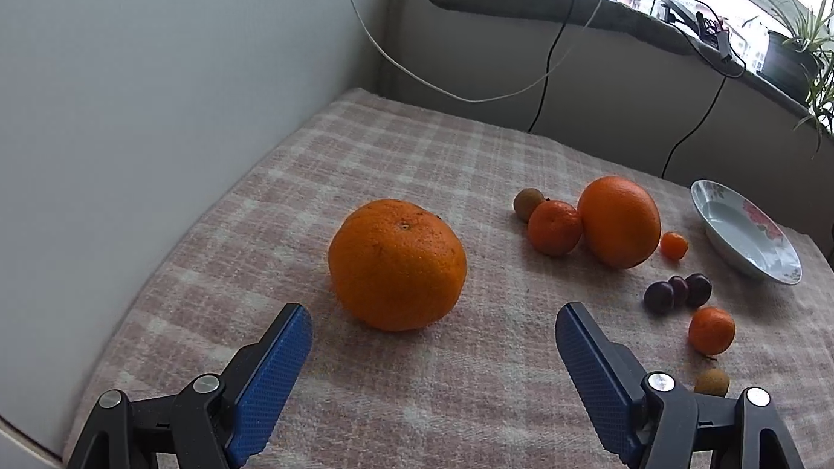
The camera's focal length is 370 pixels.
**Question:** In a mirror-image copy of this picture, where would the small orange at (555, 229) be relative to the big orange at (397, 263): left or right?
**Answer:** Left

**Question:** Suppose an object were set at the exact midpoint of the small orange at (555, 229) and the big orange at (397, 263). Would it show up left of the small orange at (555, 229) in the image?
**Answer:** Yes

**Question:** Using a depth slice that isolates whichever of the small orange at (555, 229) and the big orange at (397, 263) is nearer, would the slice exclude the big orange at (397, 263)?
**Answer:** No

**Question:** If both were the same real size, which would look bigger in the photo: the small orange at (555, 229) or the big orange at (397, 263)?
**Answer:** The big orange

